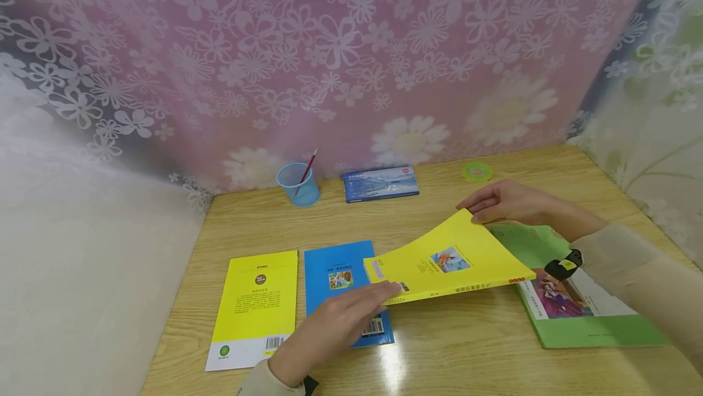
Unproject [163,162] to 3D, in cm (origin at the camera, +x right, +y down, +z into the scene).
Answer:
(-42.0, -9.2, 61.3)

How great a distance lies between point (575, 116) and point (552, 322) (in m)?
0.506

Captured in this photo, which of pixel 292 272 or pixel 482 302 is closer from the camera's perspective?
pixel 482 302

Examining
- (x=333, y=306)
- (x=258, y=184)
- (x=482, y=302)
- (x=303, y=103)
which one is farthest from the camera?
(x=258, y=184)

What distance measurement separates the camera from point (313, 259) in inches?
22.81

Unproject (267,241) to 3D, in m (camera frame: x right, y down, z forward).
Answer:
(-0.187, 0.116, 0.640)

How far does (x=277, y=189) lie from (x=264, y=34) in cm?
43.9

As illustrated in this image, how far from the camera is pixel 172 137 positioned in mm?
579

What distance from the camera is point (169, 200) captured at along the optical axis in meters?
0.586

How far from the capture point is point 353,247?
0.585m

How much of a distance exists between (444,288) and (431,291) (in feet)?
0.065

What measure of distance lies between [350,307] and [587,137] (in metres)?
0.707

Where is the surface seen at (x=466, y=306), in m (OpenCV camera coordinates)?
(0.218, 0.215, 0.472)

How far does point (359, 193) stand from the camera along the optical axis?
0.673 m

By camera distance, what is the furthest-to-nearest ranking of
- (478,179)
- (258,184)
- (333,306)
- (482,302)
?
(258,184), (478,179), (482,302), (333,306)

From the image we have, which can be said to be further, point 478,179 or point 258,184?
point 258,184

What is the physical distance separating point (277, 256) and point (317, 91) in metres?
0.403

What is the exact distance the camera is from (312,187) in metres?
0.708

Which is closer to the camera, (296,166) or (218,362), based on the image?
(218,362)

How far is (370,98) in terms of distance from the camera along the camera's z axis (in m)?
0.517

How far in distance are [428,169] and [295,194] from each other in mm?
360

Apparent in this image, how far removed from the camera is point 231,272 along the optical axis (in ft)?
1.974

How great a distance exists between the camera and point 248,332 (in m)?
0.505
